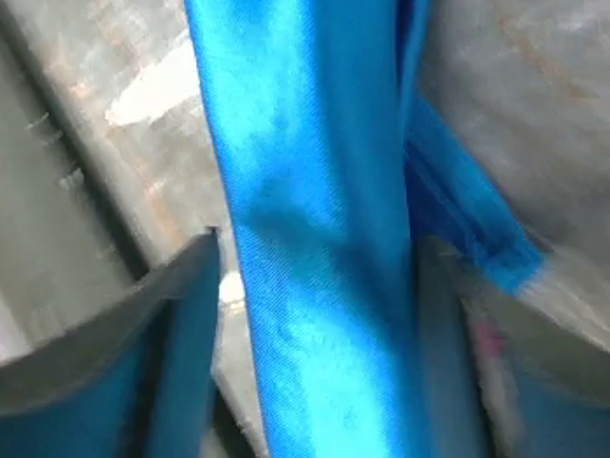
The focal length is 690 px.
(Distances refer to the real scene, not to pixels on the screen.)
[INFO] straight-line distance pixel [591, 127] to pixel [209, 293]: 8 centimetres
[INFO] pixel [209, 293] depth value: 13 centimetres
[INFO] camera range to pixel [283, 436]: 17 centimetres
[INFO] pixel [502, 90] distance from pixel [283, 436]: 10 centimetres
